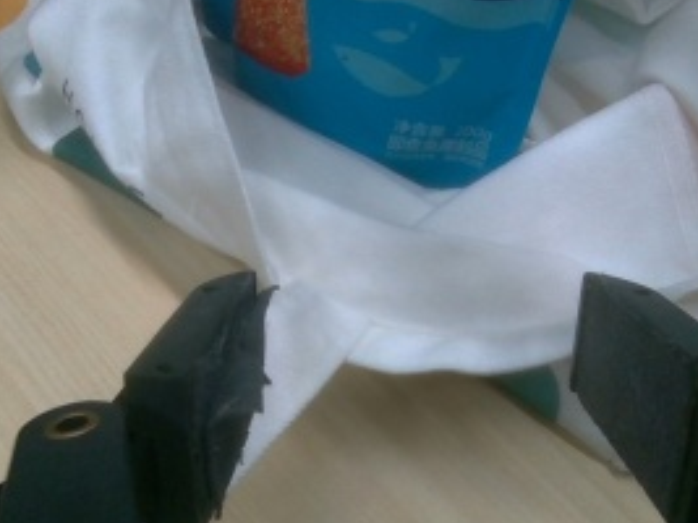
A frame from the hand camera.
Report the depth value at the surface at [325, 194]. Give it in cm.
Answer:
~17.8 centimetres
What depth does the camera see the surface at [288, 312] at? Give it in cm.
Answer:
~14.9 centimetres
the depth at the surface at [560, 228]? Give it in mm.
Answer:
~173 millimetres
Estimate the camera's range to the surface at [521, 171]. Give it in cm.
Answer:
~17.9 centimetres
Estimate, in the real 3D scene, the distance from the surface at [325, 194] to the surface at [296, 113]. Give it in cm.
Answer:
~4.6 centimetres
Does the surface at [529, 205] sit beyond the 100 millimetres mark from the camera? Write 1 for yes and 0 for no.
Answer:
1
